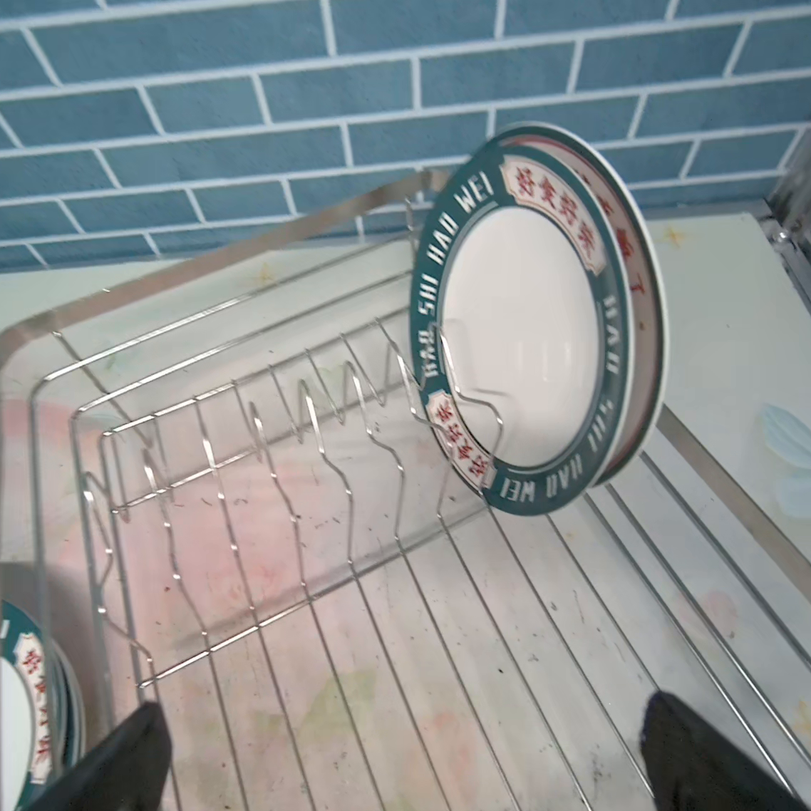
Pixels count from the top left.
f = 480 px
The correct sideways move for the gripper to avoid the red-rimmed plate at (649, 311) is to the left.
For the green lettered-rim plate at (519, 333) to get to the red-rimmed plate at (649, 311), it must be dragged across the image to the right.
